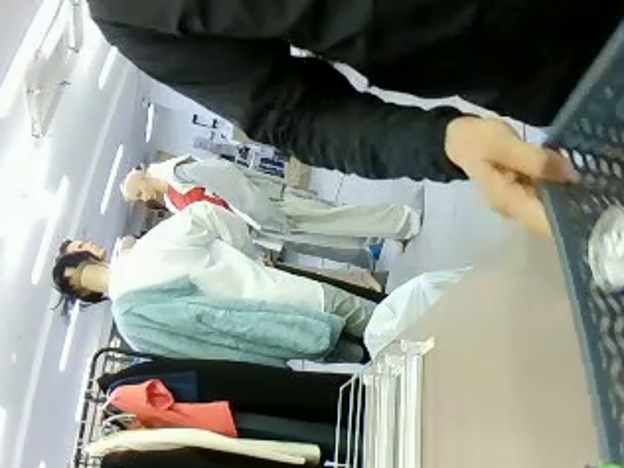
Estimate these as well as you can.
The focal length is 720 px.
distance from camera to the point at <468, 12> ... 644 mm
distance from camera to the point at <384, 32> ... 661 mm
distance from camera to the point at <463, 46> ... 687 mm
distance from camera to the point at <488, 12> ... 646 mm
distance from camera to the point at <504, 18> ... 658 mm
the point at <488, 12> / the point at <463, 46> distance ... 50 mm
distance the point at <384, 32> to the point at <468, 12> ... 82 mm
